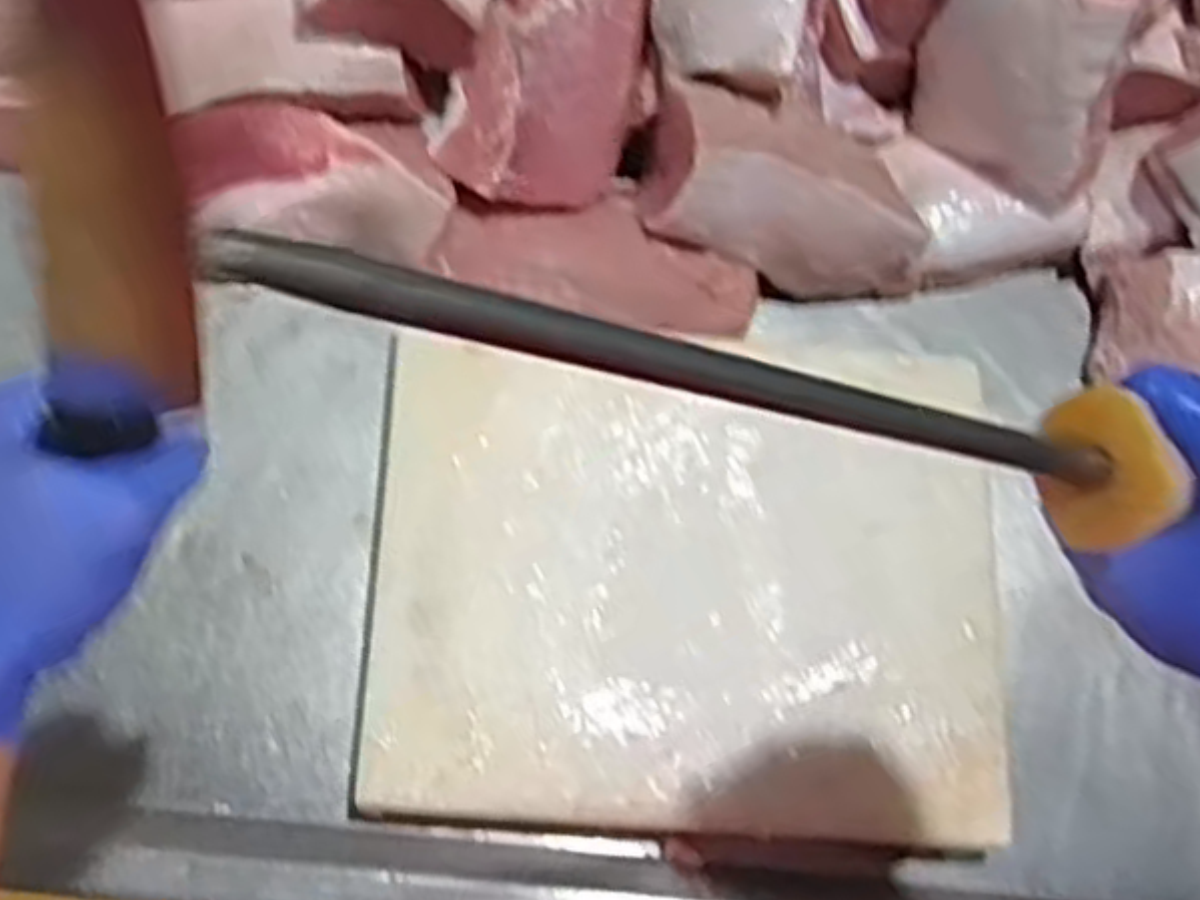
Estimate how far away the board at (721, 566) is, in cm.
76.4
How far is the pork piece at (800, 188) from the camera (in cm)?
82.7
